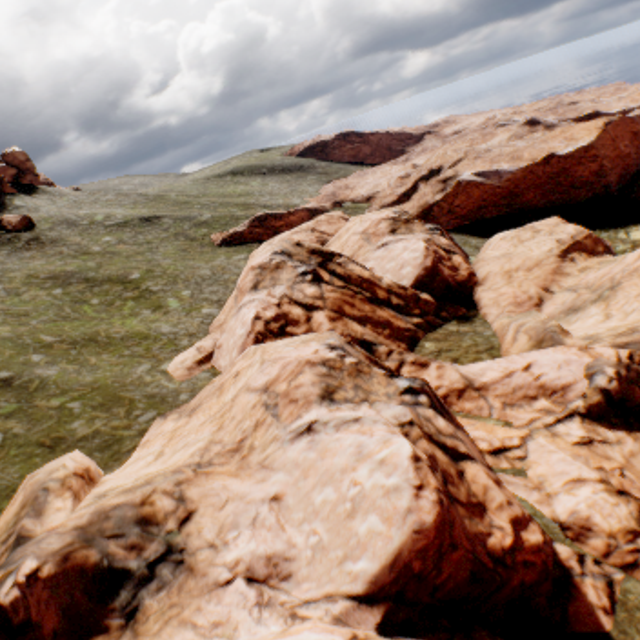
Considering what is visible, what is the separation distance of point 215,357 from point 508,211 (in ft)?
150

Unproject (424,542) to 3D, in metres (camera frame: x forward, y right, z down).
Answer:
(18.10, 2.74, 6.00)

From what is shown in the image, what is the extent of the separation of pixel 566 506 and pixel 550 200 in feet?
176

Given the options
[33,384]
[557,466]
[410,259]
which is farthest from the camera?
[410,259]

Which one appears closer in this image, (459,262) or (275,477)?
(275,477)

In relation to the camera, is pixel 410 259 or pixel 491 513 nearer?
pixel 491 513

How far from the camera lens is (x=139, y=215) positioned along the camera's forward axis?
240 feet

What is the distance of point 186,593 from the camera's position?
19102 mm

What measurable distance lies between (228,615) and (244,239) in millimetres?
52033

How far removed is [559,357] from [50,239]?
5434 cm

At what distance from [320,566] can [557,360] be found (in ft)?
67.8

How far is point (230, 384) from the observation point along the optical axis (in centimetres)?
2918

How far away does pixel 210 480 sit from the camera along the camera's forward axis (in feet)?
76.5

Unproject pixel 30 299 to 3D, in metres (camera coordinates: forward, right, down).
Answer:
(48.65, -25.59, -1.83)

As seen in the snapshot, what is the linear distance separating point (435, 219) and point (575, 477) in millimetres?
44808

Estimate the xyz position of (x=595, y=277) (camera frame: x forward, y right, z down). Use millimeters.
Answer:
(45151, 19457, -3528)

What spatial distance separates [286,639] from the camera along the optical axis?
55.5 ft

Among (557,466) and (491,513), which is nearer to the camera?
(491,513)

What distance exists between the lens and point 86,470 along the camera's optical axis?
84.6 ft

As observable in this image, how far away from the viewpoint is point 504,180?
221 ft

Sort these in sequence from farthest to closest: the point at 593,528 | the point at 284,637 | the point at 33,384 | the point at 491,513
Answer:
the point at 33,384 > the point at 593,528 > the point at 491,513 > the point at 284,637

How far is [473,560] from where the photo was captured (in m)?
19.3

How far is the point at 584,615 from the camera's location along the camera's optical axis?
71.9 feet
